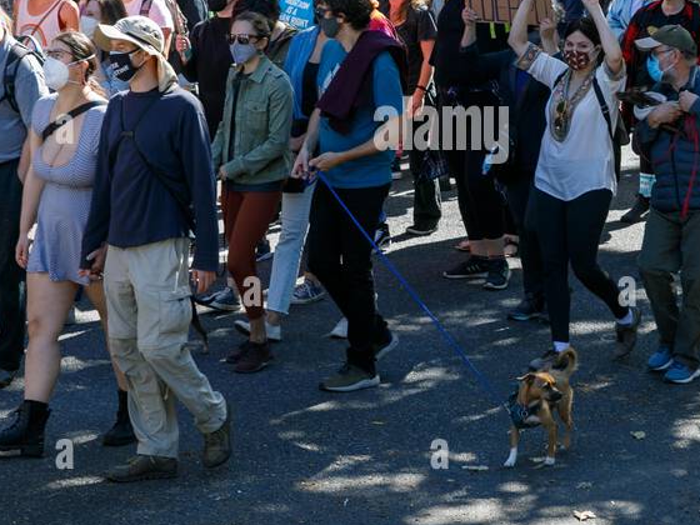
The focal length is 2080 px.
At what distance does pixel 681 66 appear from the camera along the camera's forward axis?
9.97 m

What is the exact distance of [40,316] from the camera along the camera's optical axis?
8852 mm

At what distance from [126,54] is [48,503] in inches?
72.5

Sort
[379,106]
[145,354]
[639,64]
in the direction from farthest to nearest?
[639,64]
[379,106]
[145,354]

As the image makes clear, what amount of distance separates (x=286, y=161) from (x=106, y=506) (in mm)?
2488

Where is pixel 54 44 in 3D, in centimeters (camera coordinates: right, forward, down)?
(-126, 893, -93)

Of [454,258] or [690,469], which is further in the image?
[454,258]

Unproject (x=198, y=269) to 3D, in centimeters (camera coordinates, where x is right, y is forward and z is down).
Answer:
(-61, 849, 3)

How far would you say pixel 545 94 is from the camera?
11.2 metres

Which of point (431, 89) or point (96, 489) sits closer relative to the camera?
point (96, 489)

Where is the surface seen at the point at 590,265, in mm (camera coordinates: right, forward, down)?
(1162, 10036, 16)

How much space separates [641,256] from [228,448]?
252cm

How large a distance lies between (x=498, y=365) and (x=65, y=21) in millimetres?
3549

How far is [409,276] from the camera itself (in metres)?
12.4

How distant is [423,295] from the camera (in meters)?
11.9

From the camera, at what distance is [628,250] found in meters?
12.9

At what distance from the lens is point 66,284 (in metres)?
8.91

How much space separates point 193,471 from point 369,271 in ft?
5.43

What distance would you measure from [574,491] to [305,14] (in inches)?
205

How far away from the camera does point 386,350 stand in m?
10.8

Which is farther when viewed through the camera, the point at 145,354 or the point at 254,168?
the point at 254,168

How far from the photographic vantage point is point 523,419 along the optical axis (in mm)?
8818

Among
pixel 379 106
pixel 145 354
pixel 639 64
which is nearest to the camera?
pixel 145 354
